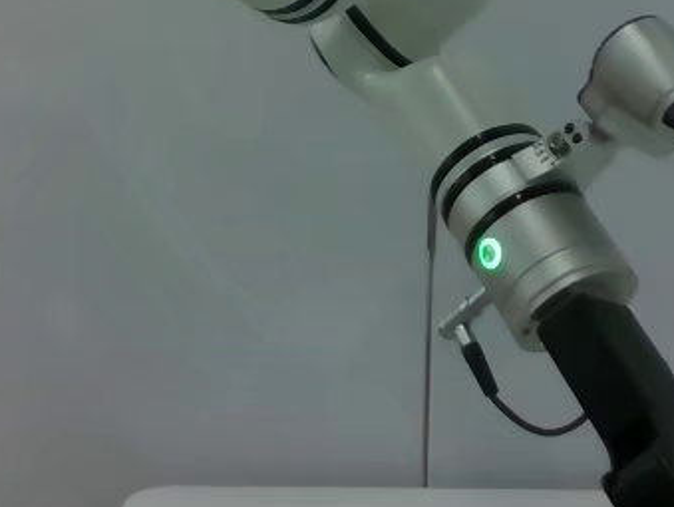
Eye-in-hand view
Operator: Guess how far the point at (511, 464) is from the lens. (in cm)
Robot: 79.1
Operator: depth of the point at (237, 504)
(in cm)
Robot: 74.1
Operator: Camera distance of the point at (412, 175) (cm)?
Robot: 74.6
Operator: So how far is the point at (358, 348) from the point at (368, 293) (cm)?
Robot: 3.7
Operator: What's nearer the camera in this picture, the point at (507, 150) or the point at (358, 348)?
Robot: point at (507, 150)
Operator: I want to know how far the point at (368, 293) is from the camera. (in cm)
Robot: 76.3
